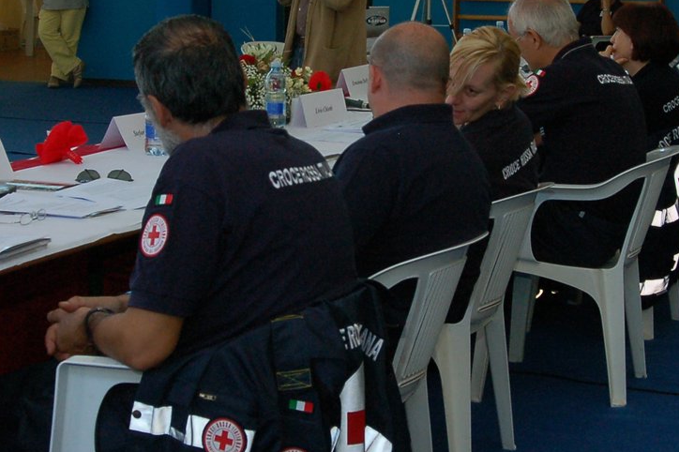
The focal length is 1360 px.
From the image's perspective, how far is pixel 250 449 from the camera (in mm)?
2056

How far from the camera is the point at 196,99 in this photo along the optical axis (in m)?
2.27

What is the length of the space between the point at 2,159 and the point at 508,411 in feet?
4.56

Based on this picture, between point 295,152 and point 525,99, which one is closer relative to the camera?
point 295,152

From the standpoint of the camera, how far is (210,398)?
2.07 metres

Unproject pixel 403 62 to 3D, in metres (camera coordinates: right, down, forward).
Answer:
(0.13, -0.34, 2.81)

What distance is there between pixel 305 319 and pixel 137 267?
27cm

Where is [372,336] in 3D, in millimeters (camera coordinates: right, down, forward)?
(54, 178, 2220)

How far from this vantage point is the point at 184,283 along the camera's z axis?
6.80 feet

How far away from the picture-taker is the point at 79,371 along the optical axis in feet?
7.39

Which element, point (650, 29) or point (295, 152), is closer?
point (295, 152)

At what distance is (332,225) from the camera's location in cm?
221

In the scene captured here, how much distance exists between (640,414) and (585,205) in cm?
58

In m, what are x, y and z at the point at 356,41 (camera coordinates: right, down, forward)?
(0.08, -0.82, 5.97)

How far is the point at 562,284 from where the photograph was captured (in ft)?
13.2

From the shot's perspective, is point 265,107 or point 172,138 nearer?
point 172,138

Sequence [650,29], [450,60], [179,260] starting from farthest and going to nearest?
[650,29]
[450,60]
[179,260]

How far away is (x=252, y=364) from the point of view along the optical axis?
6.81 feet

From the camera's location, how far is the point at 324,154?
402 centimetres

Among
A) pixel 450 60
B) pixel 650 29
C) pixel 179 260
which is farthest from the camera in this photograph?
pixel 650 29

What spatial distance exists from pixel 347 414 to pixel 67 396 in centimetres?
48

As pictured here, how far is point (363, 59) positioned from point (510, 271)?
3002 mm

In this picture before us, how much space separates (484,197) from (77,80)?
9.06 m
